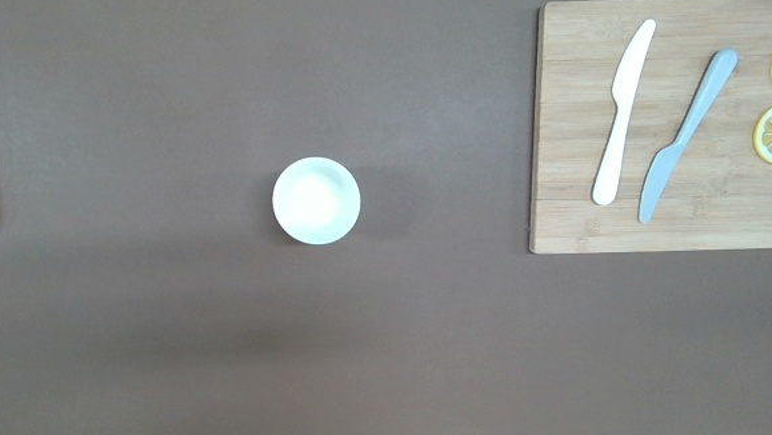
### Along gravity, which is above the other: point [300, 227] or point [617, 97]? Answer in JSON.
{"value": "point [300, 227]"}

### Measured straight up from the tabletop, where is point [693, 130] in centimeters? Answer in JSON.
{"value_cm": 1.6}

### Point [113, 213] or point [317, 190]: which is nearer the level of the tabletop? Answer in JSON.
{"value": "point [113, 213]"}

